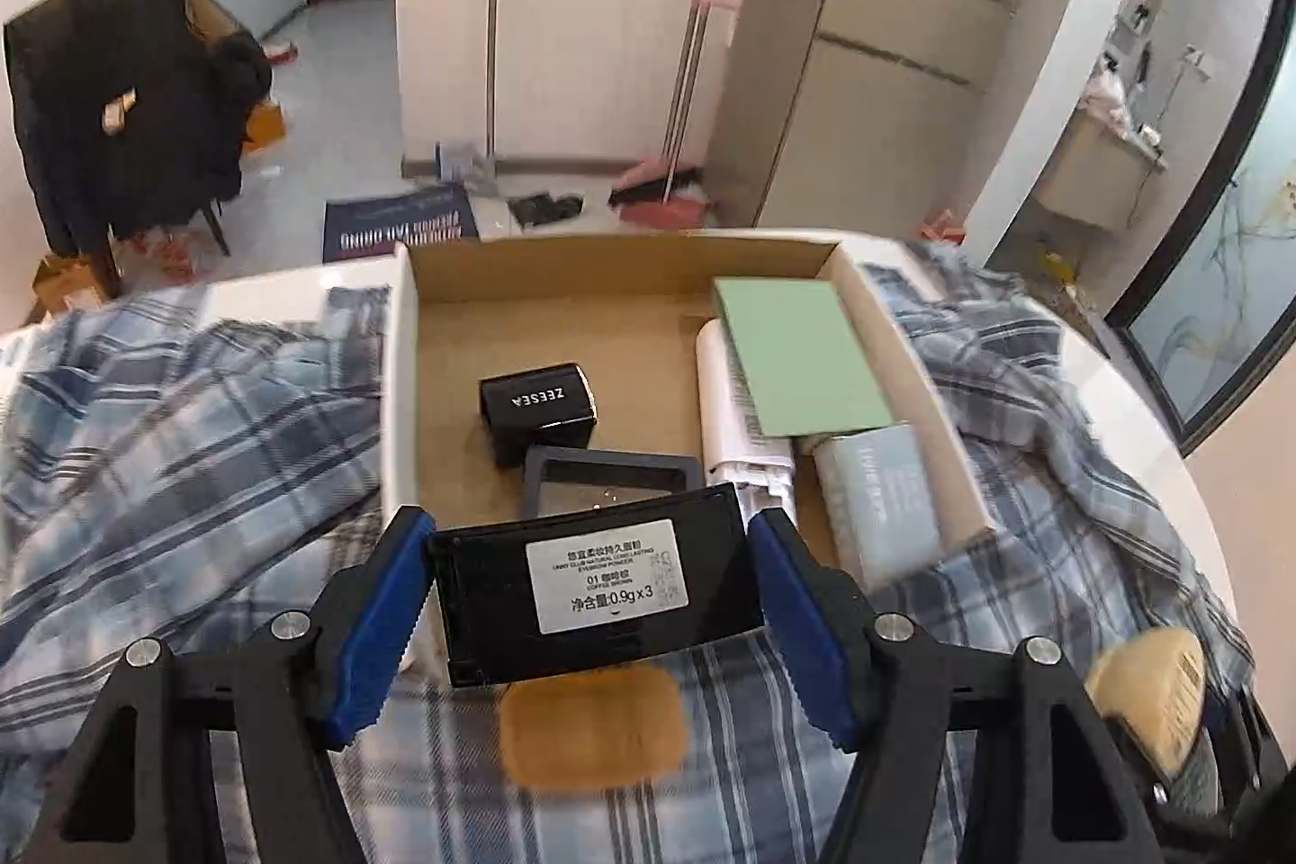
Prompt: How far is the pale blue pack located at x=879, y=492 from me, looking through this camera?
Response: 20.5 centimeters

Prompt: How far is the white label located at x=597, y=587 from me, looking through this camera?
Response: 10.3 centimeters

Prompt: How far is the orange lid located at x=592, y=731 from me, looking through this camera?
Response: 15.3 centimeters

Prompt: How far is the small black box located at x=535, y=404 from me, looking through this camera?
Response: 20.9 centimeters

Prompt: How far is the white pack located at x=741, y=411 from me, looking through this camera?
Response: 23.4 centimeters

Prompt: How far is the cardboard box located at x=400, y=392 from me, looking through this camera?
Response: 20.1 centimeters

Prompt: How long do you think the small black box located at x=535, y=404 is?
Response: 4.3 centimeters

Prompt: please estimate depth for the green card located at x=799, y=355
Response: 24.7 centimeters

